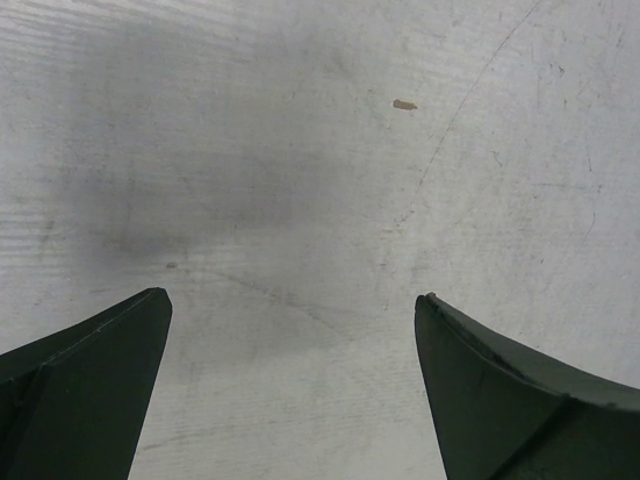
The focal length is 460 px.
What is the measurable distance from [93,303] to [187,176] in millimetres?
66

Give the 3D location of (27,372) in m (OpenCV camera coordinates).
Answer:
(-0.052, 0.024, 0.078)

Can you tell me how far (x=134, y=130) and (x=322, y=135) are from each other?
76 millimetres

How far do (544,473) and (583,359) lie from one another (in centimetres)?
30.9

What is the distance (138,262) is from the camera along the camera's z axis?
18.5cm

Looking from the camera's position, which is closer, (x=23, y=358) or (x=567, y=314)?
(x=23, y=358)

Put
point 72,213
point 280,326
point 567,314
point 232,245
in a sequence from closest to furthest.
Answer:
1. point 72,213
2. point 232,245
3. point 280,326
4. point 567,314

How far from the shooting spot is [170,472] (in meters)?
0.228

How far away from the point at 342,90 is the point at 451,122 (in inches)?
2.33

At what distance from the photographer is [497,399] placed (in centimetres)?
8.5

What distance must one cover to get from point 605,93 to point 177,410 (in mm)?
277

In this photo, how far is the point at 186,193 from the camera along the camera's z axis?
18.3 centimetres

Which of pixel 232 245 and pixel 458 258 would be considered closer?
pixel 232 245

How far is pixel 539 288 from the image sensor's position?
284mm

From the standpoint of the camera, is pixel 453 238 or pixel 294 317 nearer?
pixel 294 317

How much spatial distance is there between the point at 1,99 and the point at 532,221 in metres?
0.256

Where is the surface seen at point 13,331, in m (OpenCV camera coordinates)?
(-0.122, 0.036, 0.175)

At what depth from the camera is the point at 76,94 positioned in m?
0.157

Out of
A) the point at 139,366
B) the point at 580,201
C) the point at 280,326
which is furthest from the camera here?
the point at 580,201

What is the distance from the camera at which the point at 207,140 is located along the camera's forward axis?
17.9cm

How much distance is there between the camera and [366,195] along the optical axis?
215 millimetres

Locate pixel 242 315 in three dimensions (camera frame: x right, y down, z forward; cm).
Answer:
(-3.6, 3.5, 21.2)

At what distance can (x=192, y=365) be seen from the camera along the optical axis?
0.211m
